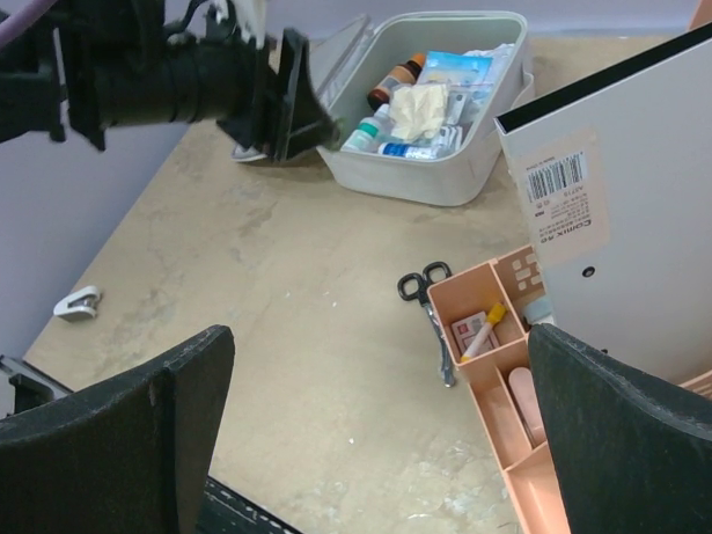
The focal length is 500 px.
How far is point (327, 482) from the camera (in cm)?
50.2
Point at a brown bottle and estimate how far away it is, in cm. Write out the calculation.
Position in the image: (405, 73)
Endpoints: (368, 102), (425, 59)
Span in pixels = √((425 − 368)² + (102 − 59)²) = 71 px
Actual span ≈ 10.3 cm
Distance from the camera = focal length × actual span ÷ span in pixels = 500 × 10.3 ÷ 71 = 72.5 cm
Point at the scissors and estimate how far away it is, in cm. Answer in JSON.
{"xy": [415, 282], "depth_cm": 58.0}
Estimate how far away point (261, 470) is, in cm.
53.5
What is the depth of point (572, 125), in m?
0.23
